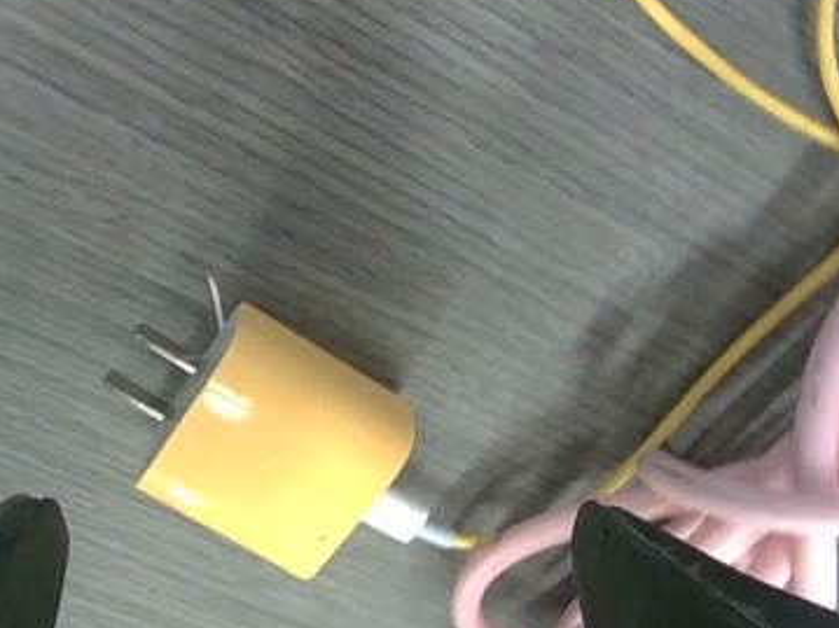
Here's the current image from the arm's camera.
Question: The yellow plug at <276, 437> within 20 millimetres of the fingers' ends?
(A) Yes
(B) No
Answer: B

